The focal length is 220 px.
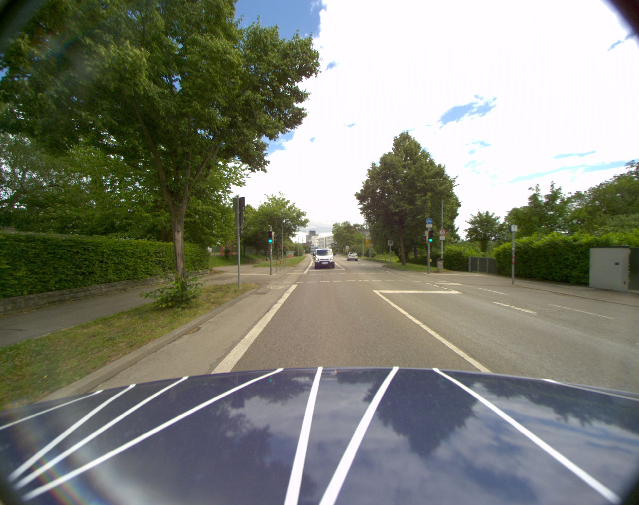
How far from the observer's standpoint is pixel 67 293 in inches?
268

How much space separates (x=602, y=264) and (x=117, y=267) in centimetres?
1939

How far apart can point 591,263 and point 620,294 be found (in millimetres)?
1480

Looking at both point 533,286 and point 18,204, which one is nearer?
point 533,286

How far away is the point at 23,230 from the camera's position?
1320cm

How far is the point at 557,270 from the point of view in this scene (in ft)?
37.6

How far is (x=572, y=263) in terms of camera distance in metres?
10.4

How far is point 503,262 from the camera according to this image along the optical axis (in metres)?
17.7

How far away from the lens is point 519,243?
49.6ft

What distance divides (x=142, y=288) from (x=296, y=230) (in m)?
29.8

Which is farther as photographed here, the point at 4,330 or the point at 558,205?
the point at 558,205

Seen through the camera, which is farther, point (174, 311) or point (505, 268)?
point (505, 268)

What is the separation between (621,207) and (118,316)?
198ft

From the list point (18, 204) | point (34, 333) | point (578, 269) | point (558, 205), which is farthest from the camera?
point (558, 205)

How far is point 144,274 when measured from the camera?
964 cm

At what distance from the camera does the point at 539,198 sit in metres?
32.6

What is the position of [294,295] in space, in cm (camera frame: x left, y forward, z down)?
(107, 909, 162)

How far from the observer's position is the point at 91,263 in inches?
292

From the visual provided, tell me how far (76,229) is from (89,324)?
13478 millimetres

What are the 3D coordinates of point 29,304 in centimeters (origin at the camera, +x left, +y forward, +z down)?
(760, 585, 128)

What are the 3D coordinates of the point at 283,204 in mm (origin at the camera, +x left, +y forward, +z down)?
(5802, 35235, -7975)

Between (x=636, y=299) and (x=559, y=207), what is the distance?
106 ft

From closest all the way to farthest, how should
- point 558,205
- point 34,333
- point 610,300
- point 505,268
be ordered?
point 34,333, point 610,300, point 505,268, point 558,205
